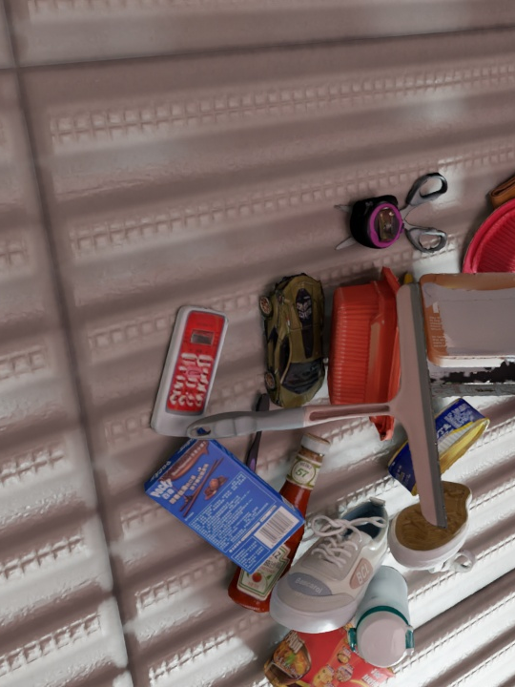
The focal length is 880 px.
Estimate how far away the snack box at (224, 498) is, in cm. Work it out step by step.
Opposite edges: (170, 457), (277, 548)
Physical span parallel to the image plane ~ 14.9 cm
Apparent span = sqrt((277 - 170)**2 + (548 - 457)**2) = 140 px
Distance = focal length * physical span / apparent span = 880 * 14.9 / 140 = 93.7 cm
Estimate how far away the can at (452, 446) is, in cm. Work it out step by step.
Opposite edges: (397, 481), (478, 410)
Physical span parallel to the image plane ~ 13.8 cm
Apparent span = sqrt((478 - 397)**2 + (481 - 410)**2) = 108 px
Distance = focal length * physical span / apparent span = 880 * 13.8 / 108 = 112.4 cm
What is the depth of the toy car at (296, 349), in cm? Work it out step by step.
Opposite edges: (290, 275), (300, 406)
Physical span parallel to the image plane ~ 14.5 cm
Apparent span = sqrt((300 - 290)**2 + (406 - 275)**2) = 131 px
Distance = focal length * physical span / apparent span = 880 * 14.5 / 131 = 97.4 cm
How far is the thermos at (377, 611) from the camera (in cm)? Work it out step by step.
Opposite edges: (382, 565), (382, 668)
Physical span parallel to the image plane ~ 12.2 cm
Apparent span = 668 - 565 = 103 px
Distance = focal length * physical span / apparent span = 880 * 12.2 / 103 = 104.2 cm
